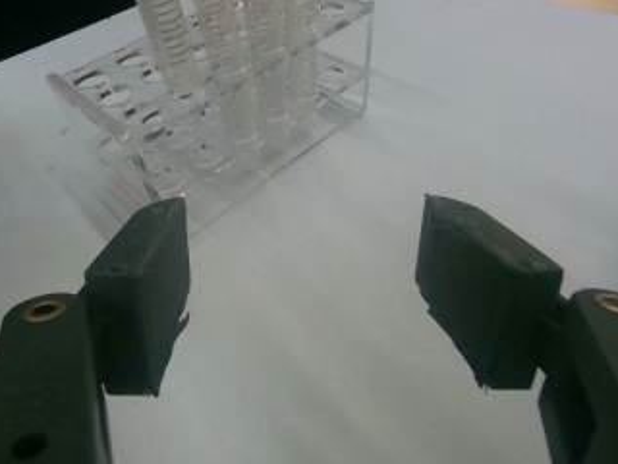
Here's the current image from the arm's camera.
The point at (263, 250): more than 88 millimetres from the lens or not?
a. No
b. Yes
b

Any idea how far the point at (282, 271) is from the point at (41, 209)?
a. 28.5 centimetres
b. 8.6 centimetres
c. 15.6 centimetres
c

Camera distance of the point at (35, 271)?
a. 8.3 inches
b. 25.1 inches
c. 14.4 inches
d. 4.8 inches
a

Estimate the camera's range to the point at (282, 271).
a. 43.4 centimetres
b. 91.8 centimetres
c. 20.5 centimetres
c

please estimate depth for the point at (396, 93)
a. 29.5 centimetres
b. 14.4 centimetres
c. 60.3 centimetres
a

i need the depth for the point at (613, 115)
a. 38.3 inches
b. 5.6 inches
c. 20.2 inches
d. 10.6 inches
d

